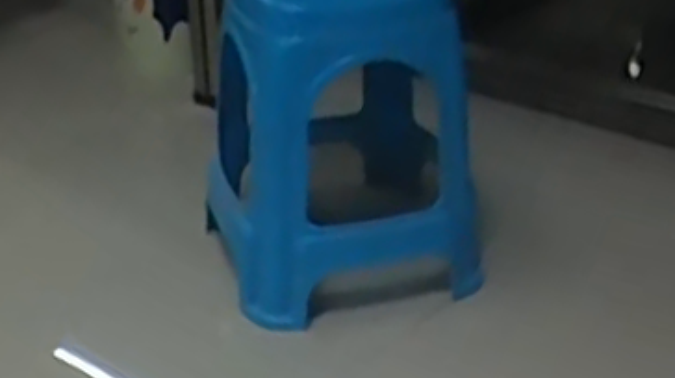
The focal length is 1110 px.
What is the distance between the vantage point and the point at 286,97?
4.818 feet

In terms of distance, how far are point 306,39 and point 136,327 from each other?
897 mm

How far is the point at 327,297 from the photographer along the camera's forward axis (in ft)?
4.979

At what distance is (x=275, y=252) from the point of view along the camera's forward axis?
1.455m

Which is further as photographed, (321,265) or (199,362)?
(199,362)

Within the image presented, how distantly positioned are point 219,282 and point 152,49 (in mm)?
540

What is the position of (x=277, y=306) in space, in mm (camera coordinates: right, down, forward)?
(-81, 158, 1485)

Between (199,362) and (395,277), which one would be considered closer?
(395,277)

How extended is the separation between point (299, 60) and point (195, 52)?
692 millimetres

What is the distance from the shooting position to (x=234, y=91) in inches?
62.95

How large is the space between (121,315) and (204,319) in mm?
257

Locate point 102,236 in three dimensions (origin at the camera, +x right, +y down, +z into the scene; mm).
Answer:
(-403, 81, 1891)

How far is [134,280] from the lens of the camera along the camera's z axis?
1.909 meters

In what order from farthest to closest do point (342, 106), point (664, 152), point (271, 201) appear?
point (664, 152) > point (342, 106) > point (271, 201)

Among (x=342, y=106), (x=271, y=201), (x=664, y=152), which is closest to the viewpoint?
(x=271, y=201)

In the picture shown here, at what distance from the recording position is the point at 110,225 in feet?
6.085

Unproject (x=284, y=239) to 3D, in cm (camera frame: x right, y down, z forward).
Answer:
(-6.9, 6.6, 144.5)

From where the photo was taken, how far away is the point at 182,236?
6.079ft

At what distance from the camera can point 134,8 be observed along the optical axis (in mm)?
2088

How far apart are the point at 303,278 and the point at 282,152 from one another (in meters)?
0.194

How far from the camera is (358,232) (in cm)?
144.5

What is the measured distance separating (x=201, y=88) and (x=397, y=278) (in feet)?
2.242
